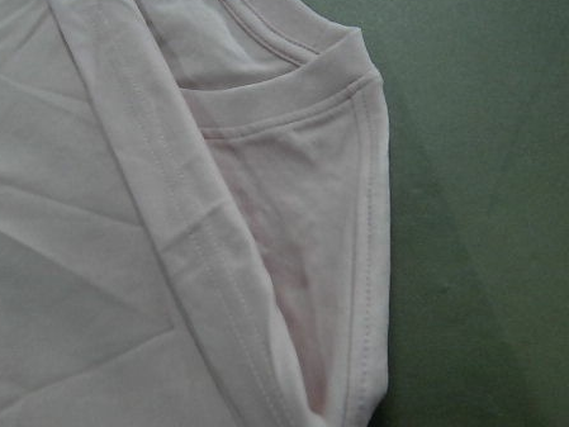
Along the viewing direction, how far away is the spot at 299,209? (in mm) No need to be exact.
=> 212 millimeters
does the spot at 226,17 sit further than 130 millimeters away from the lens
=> yes
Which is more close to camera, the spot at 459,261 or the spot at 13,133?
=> the spot at 459,261
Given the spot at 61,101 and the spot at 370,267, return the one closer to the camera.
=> the spot at 370,267
